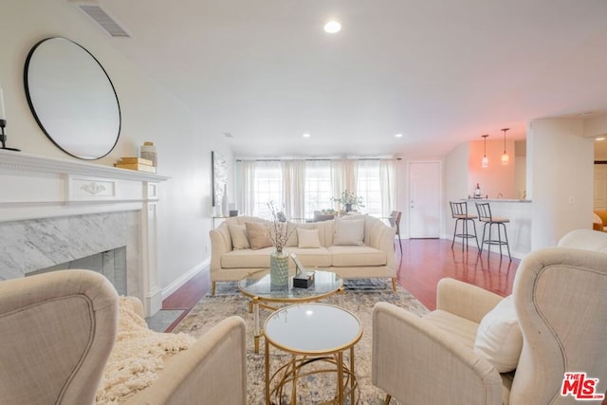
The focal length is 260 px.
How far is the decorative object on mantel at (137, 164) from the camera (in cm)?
225.0
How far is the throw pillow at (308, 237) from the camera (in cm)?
347.7
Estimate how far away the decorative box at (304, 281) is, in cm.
213.7
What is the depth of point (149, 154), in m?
2.53
